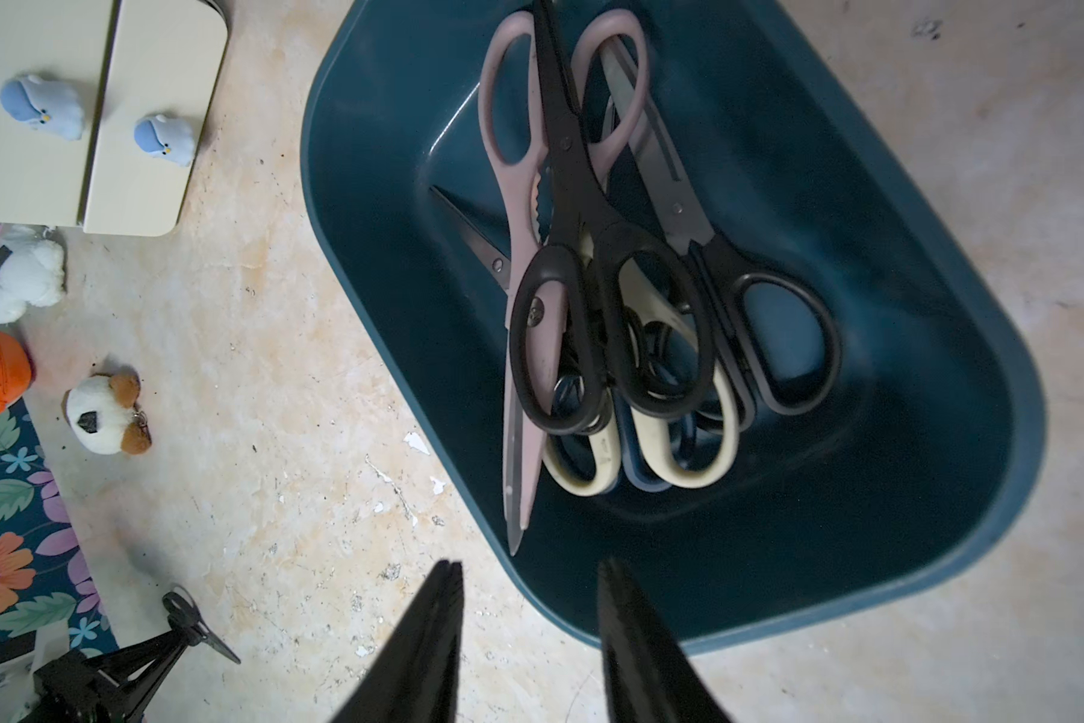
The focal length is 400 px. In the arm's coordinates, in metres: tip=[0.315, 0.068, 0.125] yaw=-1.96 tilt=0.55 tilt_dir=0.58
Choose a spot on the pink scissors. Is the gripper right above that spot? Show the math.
Pink scissors: pixel (524, 440)
Going straight down, the gripper lands at: (611, 456)
Gap right in the picture ≈ -0.030 m
Gap up in the picture ≈ 0.007 m
Picture right, in the arm's axes = (cos(yaw), sin(yaw)) = (cos(-1.96), sin(-1.96)) = (-0.379, -0.925)
Picture up, in the arm's axes = (-sin(yaw), cos(yaw)) = (0.925, -0.379)
Move = gap right * picture right + gap up * picture up = -0.030 * (-0.379, -0.925) + 0.007 * (0.925, -0.379) = (0.018, 0.025) m
New position = tip + move = (0.315, 0.068) + (0.018, 0.025) = (0.333, 0.093) m
Length of the move = sqrt(0.018^2 + 0.025^2) = 0.031 m
Lined up (within 0.02 m)? 0.031 >= 0.02, so no
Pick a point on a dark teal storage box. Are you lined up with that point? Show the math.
Dark teal storage box: pixel (869, 495)
Going straight down, the gripper lands at: (611, 456)
Gap right in the picture ≈ 0.083 m
Gap up in the picture ≈ 0.001 m
Picture right, in the arm's axes = (cos(yaw), sin(yaw)) = (cos(-1.96), sin(-1.96)) = (-0.379, -0.925)
Picture up, in the arm's axes = (-sin(yaw), cos(yaw)) = (0.925, -0.379)
Move = gap right * picture right + gap up * picture up = 0.083 * (-0.379, -0.925) + 0.001 * (0.925, -0.379) = (-0.031, -0.077) m
New position = tip + move = (0.315, 0.068) + (-0.031, -0.077) = (0.284, -0.009) m
Length of the move = sqrt((-0.031)^2 + (-0.077)^2) = 0.083 m
Lined up (within 0.02 m)? 0.083 >= 0.02, so no
